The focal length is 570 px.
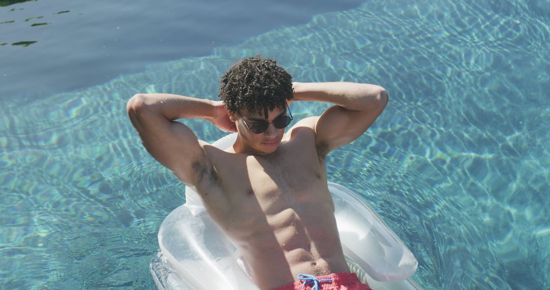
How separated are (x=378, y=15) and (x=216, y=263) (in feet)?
13.2

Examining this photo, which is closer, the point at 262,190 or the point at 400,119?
the point at 262,190

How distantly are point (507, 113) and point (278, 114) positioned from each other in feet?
9.21

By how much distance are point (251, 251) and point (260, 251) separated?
0.06 meters

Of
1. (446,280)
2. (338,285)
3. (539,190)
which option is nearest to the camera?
(338,285)

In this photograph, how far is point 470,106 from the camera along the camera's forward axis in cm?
479

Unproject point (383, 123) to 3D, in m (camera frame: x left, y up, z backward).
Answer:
(-0.88, 0.17, -4.61)

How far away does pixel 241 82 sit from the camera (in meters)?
2.63

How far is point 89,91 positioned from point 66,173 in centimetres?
110

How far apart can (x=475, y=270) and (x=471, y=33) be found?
311 cm

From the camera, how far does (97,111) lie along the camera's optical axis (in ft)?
15.6

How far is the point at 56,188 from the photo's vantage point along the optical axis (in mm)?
4023

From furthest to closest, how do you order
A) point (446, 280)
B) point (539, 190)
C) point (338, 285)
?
point (539, 190) → point (446, 280) → point (338, 285)

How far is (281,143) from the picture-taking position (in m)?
2.95

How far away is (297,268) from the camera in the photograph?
8.42 ft

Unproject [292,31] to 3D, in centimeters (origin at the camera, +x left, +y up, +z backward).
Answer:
(-17, 116, -581)

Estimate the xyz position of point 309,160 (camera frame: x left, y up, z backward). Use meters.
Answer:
(-0.17, -0.08, -2.87)

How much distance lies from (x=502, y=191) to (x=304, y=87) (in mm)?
1898

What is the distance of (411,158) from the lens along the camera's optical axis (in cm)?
426

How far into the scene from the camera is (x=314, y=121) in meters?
3.04

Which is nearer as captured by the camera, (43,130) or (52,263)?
(52,263)

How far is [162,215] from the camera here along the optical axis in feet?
12.3

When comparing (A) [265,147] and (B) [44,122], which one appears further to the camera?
(B) [44,122]
